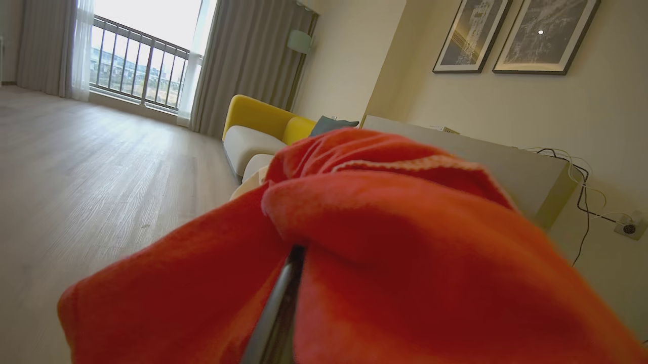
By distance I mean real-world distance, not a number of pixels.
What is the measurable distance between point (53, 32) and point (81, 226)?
2.712 meters

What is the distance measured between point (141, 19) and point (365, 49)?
2.535 m

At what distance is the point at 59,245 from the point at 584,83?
227.3 cm

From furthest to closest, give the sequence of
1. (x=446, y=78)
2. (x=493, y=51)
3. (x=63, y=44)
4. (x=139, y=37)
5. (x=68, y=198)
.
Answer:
1. (x=139, y=37)
2. (x=63, y=44)
3. (x=446, y=78)
4. (x=493, y=51)
5. (x=68, y=198)

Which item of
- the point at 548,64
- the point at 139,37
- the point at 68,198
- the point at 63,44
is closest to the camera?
the point at 68,198

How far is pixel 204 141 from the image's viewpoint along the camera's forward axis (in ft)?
9.278

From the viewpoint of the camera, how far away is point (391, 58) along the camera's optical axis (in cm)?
207.9

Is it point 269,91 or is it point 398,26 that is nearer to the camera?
point 398,26

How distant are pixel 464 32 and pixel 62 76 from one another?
12.223ft

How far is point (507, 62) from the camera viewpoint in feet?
4.865

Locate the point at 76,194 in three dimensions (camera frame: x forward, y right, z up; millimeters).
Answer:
(1100, -1114, -55)

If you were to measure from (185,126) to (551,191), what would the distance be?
356.0cm

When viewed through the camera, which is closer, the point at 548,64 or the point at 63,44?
the point at 548,64

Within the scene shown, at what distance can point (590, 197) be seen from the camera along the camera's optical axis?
1.013 meters

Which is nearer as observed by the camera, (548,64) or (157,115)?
(548,64)

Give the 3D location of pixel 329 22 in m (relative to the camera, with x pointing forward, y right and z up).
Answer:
(3.065, 0.084, 1.972)

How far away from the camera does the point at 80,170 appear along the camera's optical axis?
1317 millimetres

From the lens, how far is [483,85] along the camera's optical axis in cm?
158.6

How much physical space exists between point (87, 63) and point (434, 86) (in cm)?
343.7

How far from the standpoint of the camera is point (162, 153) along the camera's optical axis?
198.2 cm

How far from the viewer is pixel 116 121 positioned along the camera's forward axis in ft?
7.865

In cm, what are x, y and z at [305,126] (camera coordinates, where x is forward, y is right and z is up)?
(226.0, -15.7, 50.0)

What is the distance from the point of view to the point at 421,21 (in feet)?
6.779
